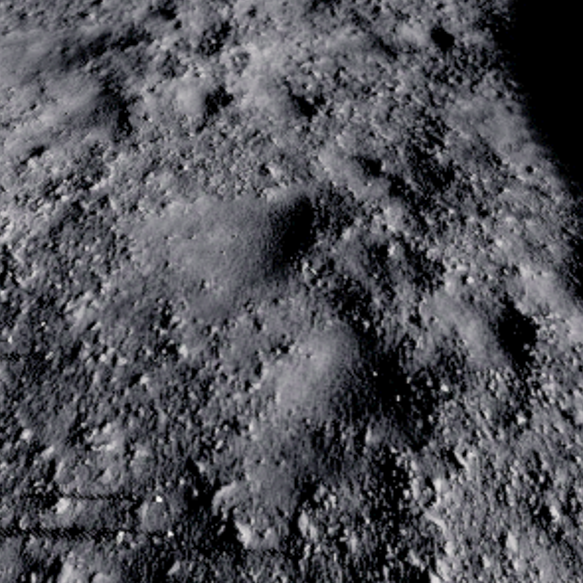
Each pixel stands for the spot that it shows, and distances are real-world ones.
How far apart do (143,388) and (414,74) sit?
590 cm

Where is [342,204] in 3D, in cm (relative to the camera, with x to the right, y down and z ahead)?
(48, -85, 599)

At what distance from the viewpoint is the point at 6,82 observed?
22.3ft

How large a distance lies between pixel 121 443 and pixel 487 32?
8442 millimetres

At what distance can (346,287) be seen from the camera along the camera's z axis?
5.21 m

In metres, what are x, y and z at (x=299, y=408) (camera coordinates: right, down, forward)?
(0.04, 0.74, 4.36)

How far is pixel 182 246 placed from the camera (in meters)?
5.30

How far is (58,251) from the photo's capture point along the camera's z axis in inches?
203

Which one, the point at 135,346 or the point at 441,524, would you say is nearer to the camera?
the point at 441,524

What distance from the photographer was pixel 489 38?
940 centimetres

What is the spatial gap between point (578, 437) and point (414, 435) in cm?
111

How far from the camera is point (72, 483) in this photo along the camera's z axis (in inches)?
154

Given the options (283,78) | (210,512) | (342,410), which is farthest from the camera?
(283,78)

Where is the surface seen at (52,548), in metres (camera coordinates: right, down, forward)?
(-1.32, 1.38, 3.66)

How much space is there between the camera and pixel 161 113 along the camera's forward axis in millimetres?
6732

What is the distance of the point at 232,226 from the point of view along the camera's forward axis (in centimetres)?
556

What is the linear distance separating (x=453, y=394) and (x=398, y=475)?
788 millimetres

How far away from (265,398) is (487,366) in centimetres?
165

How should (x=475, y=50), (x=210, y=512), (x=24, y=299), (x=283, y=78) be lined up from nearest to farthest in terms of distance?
(x=210, y=512)
(x=24, y=299)
(x=283, y=78)
(x=475, y=50)

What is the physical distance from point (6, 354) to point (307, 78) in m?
5.09

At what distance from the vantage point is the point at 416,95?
7794mm

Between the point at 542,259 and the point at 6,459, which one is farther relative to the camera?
the point at 542,259

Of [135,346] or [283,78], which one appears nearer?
[135,346]
